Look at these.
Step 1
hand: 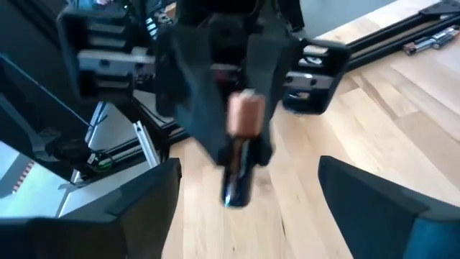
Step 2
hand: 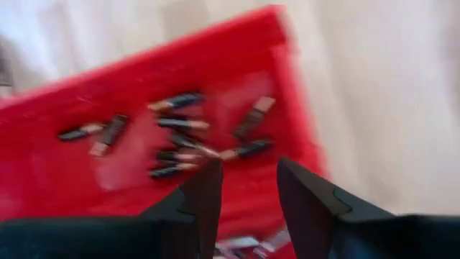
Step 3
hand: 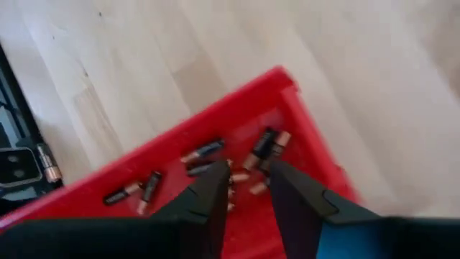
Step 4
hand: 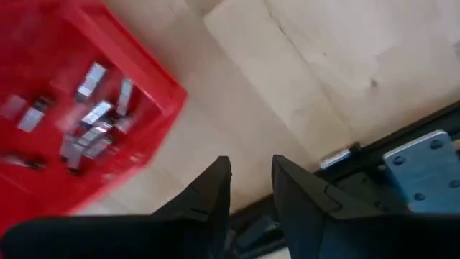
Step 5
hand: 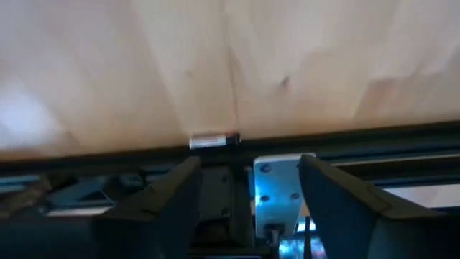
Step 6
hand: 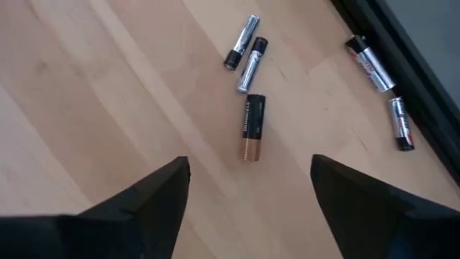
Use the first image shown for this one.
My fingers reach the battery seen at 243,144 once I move 0.5 cm to the left, 1.6 cm up and 0.8 cm back.
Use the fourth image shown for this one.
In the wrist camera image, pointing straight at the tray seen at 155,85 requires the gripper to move up.
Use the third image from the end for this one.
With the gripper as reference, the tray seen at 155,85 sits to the left.
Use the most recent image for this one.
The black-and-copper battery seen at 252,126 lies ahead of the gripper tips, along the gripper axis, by 6.2 cm.
